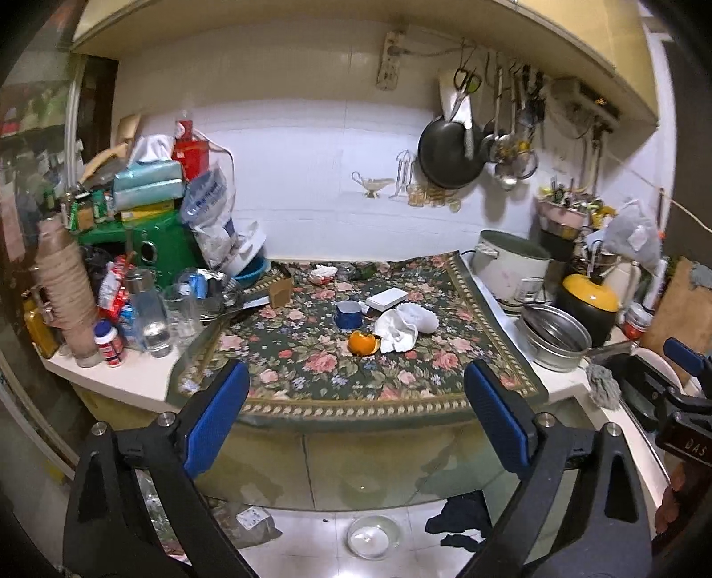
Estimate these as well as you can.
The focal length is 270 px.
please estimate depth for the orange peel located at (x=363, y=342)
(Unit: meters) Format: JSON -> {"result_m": 0.529}
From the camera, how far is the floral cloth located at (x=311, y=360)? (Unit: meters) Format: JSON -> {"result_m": 0.513}
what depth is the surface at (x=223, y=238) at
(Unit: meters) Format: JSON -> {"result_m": 0.641}
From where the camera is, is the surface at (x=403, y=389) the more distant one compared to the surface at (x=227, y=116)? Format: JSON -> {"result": false}
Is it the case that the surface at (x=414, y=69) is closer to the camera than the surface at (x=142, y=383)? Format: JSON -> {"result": false}
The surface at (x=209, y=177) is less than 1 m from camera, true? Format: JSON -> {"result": true}
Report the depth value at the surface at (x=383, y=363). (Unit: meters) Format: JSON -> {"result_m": 0.524}
